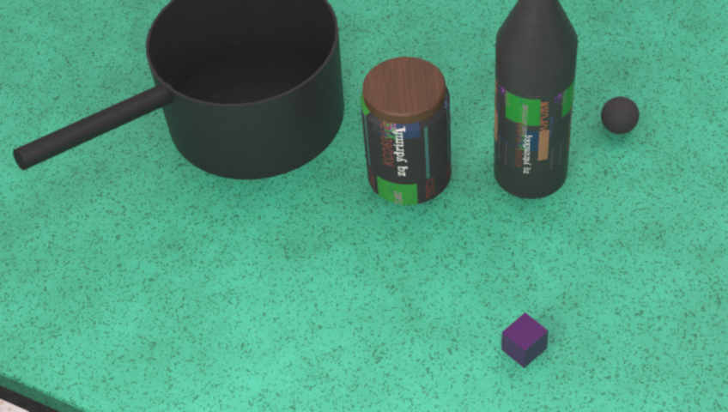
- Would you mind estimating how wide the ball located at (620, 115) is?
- 0.04 m
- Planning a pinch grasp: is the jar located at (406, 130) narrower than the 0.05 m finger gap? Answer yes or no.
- No
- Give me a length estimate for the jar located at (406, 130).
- 0.15 m
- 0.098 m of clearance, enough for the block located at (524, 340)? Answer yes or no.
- Yes
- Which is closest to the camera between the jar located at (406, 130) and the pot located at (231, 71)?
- The jar
